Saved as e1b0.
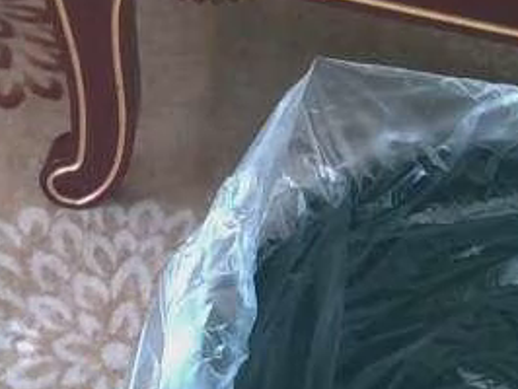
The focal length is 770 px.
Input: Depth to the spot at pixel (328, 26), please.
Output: The spot at pixel (328, 26) sits about 129.3 centimetres away.
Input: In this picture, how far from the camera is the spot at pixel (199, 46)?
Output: It's 115.7 centimetres away.
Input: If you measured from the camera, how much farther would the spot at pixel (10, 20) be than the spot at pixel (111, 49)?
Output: Depth difference is 36.7 centimetres.
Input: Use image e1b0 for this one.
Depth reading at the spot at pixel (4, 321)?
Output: 71.2 centimetres or so.
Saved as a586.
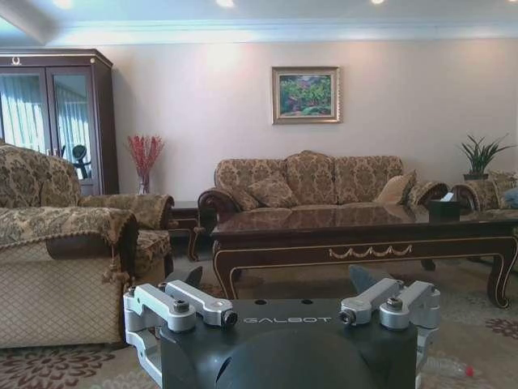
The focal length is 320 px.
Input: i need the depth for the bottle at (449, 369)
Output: Estimated at 125.2 centimetres.
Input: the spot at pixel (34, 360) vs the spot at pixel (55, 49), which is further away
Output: I think the spot at pixel (55, 49).
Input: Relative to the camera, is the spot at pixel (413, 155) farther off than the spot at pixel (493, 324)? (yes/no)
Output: Yes
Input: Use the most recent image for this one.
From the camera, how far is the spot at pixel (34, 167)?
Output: The spot at pixel (34, 167) sits about 179.7 centimetres away.
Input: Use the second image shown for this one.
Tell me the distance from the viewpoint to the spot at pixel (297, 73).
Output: Approximately 362.1 centimetres.
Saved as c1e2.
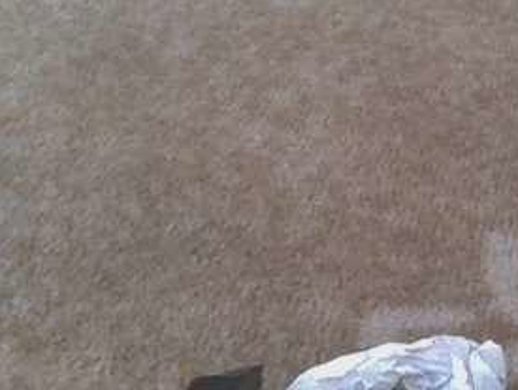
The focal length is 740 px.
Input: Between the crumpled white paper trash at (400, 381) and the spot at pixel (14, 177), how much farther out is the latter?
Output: Close to 8.8 centimetres.
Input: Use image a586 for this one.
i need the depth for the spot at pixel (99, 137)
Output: I'd estimate 318.9 centimetres.
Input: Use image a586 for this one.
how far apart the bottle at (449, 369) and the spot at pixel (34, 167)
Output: Roughly 227.1 centimetres.
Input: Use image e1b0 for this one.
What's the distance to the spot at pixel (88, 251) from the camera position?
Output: The depth is 80.5 centimetres.
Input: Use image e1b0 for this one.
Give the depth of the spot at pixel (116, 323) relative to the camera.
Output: About 74.8 centimetres.
